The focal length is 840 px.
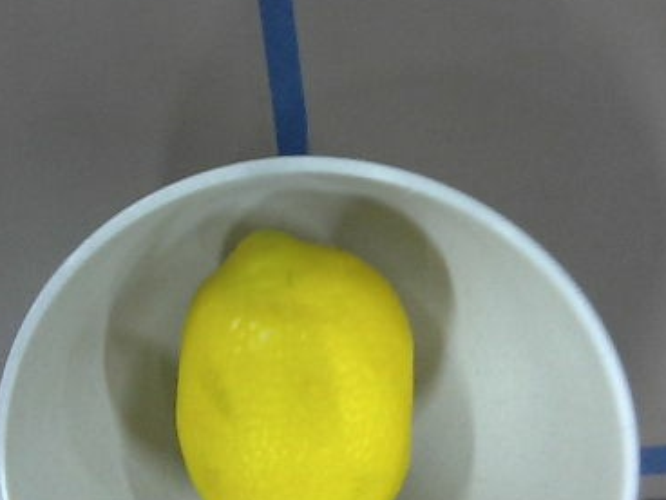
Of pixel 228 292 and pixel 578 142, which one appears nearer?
pixel 228 292

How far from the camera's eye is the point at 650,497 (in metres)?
0.270

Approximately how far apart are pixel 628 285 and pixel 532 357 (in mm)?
50

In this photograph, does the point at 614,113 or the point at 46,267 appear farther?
the point at 46,267

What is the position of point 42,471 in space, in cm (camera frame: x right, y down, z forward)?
(-7.3, 5.6, 21.3)

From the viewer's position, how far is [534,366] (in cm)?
22.4

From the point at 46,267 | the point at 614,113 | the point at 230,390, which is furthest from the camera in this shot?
the point at 46,267

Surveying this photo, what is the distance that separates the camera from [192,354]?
0.208m

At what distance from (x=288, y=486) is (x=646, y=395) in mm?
121

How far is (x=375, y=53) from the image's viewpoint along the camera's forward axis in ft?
0.792

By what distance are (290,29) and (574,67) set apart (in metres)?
0.082

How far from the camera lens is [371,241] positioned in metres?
0.254

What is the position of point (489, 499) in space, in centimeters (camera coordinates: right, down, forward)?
(4.5, 7.2, 24.6)

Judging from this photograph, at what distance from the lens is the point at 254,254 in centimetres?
21.1

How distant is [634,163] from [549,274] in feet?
0.274

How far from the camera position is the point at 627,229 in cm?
24.9

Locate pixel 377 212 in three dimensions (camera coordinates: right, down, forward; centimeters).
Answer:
(1.3, -1.1, 25.1)

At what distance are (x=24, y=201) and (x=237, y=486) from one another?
11.5 cm

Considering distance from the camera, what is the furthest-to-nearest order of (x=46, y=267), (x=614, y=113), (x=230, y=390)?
(x=46, y=267), (x=614, y=113), (x=230, y=390)

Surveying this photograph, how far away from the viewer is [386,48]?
241 mm

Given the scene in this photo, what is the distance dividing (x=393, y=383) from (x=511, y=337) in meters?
0.042

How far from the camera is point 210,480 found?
0.699 ft

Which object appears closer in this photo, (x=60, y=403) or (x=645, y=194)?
(x=60, y=403)
